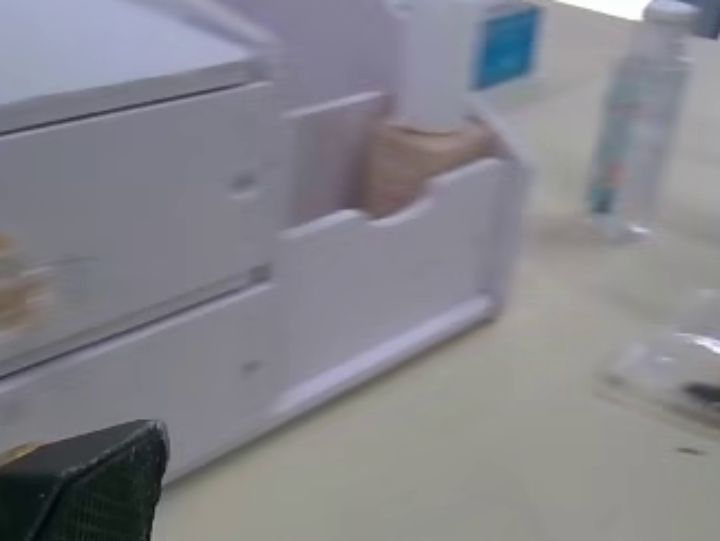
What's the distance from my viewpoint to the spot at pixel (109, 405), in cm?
Roughly 20.8 cm from the viewpoint.
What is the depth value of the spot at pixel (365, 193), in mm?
298 mm, roughly.
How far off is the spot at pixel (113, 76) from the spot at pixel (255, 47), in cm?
I get 3.6 cm.
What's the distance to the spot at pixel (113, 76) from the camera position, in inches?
The depth is 7.4 in.
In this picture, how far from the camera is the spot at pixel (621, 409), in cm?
Roughly 28.9 cm from the viewpoint.
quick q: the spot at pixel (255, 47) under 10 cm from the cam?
nope
